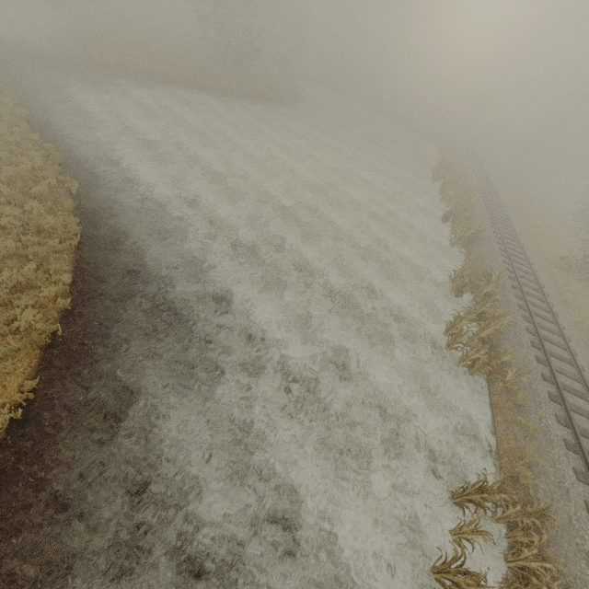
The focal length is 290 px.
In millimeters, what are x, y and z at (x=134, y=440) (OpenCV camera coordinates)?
(-3927, 3587, 7242)

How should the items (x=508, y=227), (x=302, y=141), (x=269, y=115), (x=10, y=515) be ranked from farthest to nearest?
(x=269, y=115), (x=302, y=141), (x=508, y=227), (x=10, y=515)

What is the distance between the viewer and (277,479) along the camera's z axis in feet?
24.9

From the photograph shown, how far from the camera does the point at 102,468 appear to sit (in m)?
6.66

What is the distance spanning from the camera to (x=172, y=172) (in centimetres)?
1711

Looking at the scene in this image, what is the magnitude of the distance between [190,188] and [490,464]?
1817 centimetres

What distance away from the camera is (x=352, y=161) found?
94.7 feet

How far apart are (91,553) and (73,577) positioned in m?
0.37

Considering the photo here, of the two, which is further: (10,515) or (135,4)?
(135,4)

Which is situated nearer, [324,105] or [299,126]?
[299,126]

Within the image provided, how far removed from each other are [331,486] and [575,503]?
731 centimetres

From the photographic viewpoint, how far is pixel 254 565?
633 centimetres

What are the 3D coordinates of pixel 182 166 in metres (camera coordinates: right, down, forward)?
(-6.86, -7.87, 18.06)

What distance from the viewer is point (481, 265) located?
18703 mm

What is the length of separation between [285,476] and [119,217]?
12.1 m

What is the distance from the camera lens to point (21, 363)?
24.9ft

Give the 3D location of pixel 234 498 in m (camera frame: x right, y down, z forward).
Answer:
(-1.44, 4.88, 7.05)

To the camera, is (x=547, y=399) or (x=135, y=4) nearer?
(x=547, y=399)

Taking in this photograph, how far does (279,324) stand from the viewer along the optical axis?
37.1 feet

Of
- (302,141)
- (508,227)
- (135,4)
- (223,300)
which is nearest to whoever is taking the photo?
(223,300)

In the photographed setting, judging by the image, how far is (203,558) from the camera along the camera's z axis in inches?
243
